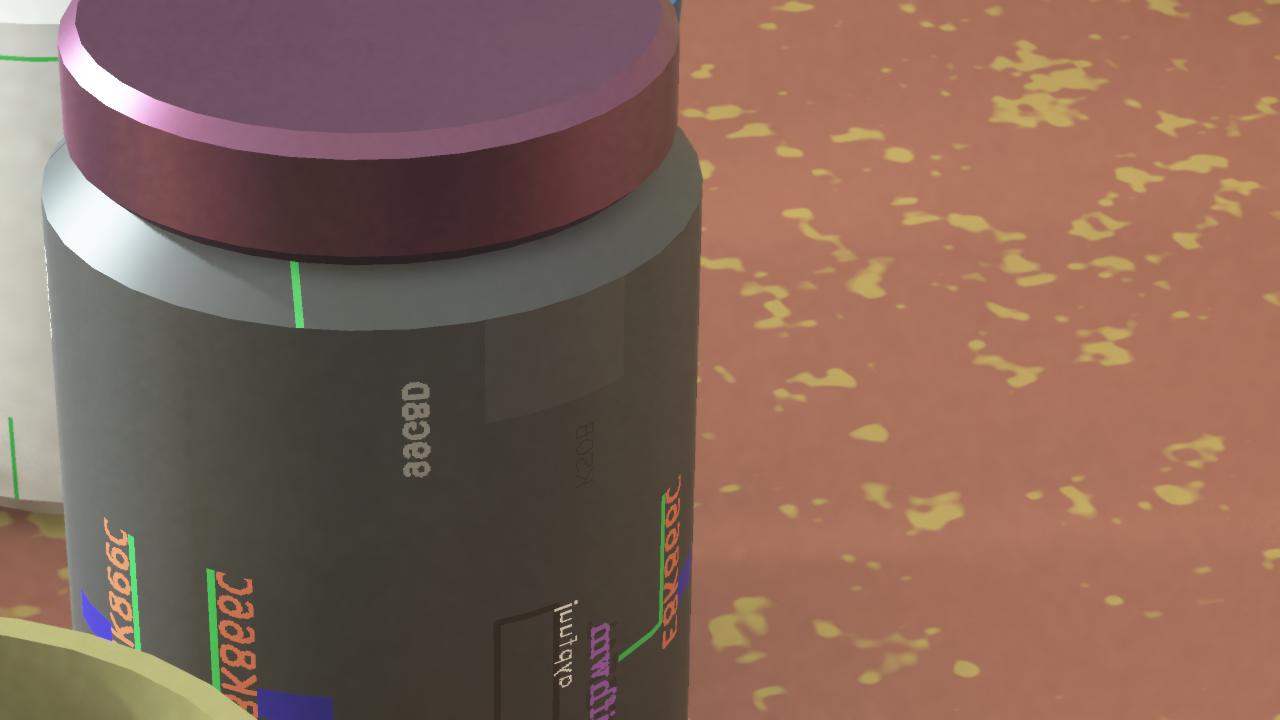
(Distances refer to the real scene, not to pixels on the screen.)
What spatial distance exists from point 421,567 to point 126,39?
6.4 centimetres

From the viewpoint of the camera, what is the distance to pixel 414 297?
0.364 meters

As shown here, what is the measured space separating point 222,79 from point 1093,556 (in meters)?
0.224

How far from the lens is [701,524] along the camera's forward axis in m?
0.558

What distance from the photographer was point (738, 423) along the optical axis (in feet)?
1.922

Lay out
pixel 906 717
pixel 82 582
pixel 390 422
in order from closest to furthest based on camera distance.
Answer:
1. pixel 390 422
2. pixel 82 582
3. pixel 906 717

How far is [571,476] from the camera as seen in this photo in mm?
380

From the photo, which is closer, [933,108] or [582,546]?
[582,546]

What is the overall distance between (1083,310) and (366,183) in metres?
0.285

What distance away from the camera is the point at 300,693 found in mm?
385

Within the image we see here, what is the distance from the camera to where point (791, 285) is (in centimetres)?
62.9

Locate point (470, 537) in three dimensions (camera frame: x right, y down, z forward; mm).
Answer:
(-18, 19, 377)

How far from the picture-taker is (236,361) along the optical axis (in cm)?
36.7

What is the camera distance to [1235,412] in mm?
592

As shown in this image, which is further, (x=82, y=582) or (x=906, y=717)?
(x=906, y=717)

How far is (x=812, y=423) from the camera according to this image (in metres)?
0.586

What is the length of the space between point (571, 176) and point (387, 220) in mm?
20

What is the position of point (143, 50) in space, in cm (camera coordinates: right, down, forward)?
(-5.2, -3.3, 37.4)

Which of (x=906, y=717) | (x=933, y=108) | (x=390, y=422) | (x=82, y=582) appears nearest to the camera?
(x=390, y=422)

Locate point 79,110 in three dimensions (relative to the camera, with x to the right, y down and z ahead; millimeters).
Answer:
(-59, -26, 373)

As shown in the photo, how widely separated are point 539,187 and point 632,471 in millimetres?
39

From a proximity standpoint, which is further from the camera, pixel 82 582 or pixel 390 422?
pixel 82 582

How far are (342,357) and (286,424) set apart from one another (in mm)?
10
